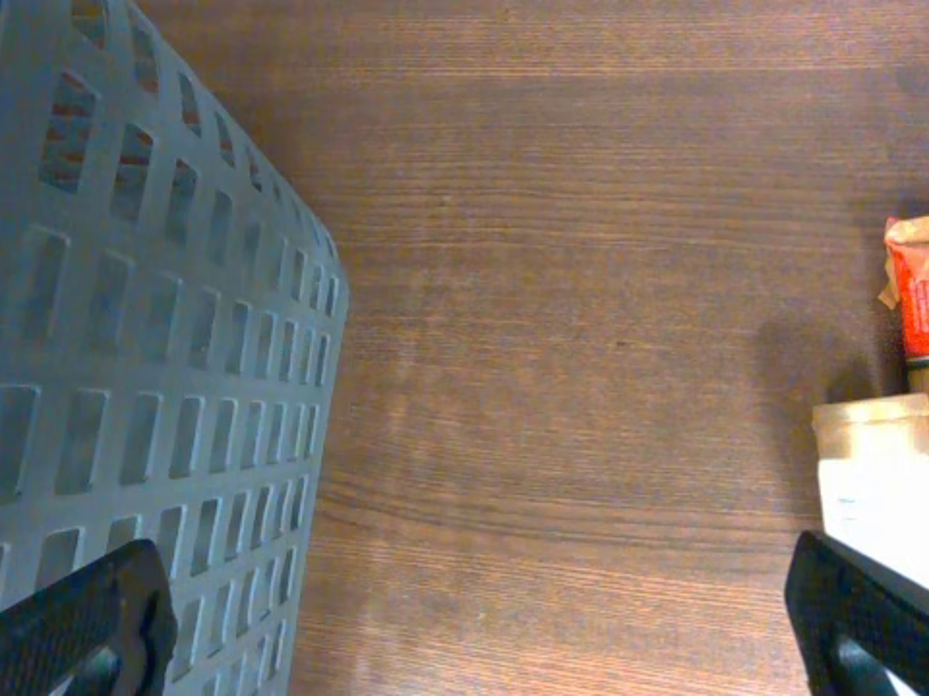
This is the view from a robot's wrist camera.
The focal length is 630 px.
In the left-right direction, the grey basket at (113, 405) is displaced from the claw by 10.2 cm left.
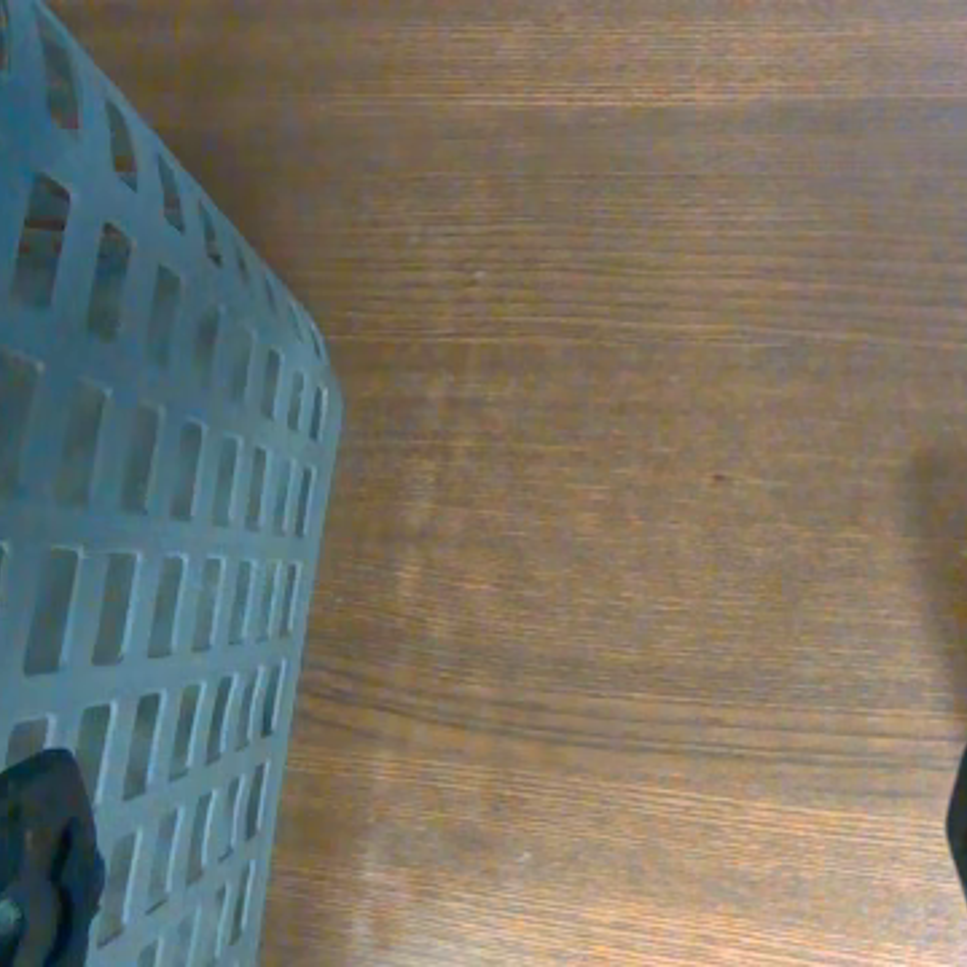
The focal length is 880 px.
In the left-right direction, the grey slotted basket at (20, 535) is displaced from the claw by 10.1 cm left.
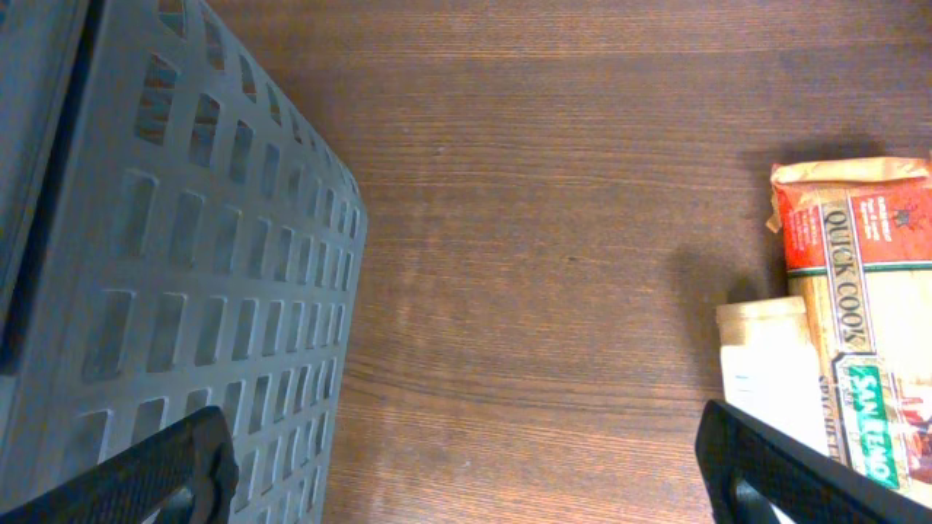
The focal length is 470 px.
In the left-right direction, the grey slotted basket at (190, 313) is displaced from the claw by 10.1 cm left.
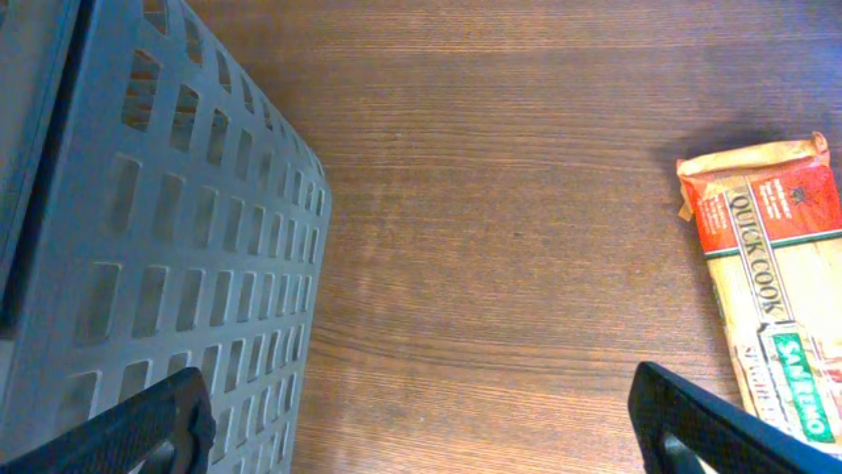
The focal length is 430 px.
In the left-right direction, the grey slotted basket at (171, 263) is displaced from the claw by 10.1 cm left.
